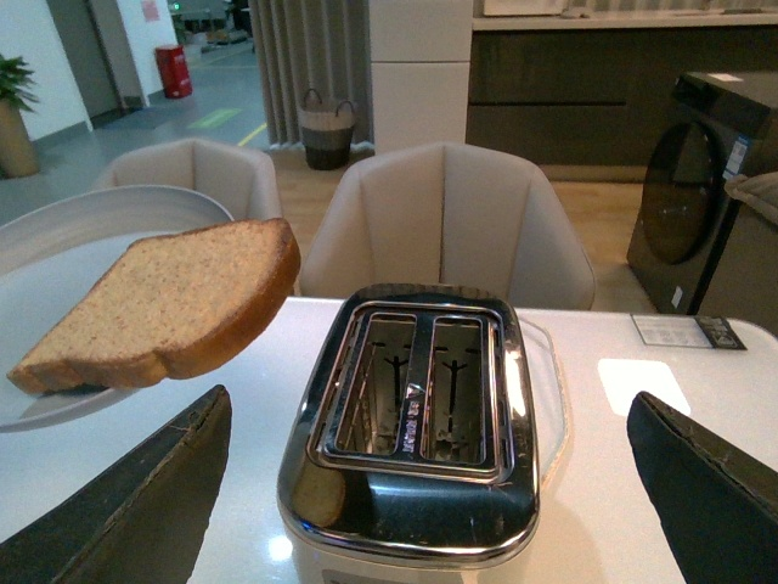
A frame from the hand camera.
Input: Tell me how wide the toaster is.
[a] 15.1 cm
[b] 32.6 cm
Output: [a] 15.1 cm
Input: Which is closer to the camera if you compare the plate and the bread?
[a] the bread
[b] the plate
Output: [a] the bread
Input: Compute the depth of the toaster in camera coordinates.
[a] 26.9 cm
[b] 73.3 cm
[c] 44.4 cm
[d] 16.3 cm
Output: [a] 26.9 cm
